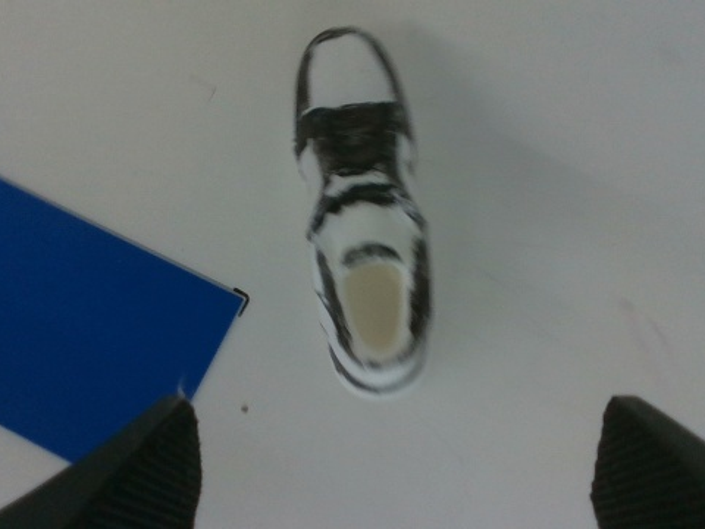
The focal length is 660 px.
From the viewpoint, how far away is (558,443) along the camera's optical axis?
0.991 feet

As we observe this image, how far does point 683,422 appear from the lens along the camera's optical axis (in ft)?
0.993

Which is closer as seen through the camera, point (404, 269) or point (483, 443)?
point (404, 269)

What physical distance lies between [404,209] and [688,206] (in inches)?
6.12

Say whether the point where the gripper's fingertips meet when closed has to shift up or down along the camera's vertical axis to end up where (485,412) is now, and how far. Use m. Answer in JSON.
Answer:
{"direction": "down", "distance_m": 0.035}

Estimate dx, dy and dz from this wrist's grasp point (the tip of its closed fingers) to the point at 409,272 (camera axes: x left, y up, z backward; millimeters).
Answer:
(-13, 30, -123)

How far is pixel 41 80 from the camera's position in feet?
1.105

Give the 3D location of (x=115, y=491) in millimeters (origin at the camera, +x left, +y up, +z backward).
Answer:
(29, -28, -83)

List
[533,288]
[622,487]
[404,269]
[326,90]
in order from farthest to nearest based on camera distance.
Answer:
[533,288] → [326,90] → [404,269] → [622,487]

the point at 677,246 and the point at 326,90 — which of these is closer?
the point at 326,90

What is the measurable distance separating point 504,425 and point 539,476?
1.07 inches

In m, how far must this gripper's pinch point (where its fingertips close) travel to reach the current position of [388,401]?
0.189

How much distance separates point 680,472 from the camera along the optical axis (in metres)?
0.091

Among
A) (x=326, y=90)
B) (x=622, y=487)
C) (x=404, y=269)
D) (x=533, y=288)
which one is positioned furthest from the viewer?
(x=533, y=288)

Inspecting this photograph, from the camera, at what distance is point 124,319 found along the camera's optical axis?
31.2cm

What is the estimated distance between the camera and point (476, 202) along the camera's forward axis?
32.0 centimetres

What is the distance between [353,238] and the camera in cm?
24.2

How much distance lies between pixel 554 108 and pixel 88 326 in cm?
24.7

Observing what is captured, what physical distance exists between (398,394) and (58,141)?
207mm

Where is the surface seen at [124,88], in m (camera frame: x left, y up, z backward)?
(0.114, 0.087, -0.332)

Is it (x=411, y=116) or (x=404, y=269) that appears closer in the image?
(x=404, y=269)

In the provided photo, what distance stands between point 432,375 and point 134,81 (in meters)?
0.205

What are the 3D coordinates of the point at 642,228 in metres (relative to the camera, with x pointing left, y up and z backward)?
(-0.138, 0.017, -0.317)

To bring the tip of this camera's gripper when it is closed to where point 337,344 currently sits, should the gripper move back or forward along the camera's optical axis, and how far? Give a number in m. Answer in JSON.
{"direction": "forward", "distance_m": 0.133}

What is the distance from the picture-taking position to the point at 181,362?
0.308 metres

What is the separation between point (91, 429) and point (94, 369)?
0.027 m

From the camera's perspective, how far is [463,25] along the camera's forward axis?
33.5 cm
